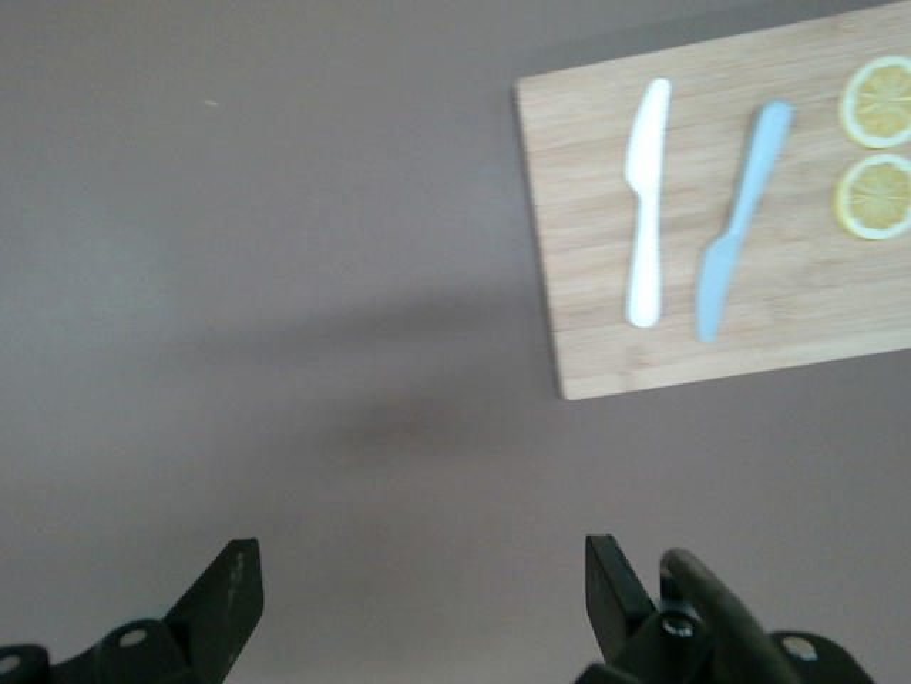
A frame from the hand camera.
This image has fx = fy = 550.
How far forward must the end effector still travel before its fingertips draw level with the cutting board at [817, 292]? Roughly is fine. Don't use digits.
twenty-five centimetres
Looking at the wrist feed, should the fingers be moved up or down to point at the cutting board?
up
does the gripper need to shift right to line up with the cutting board
yes
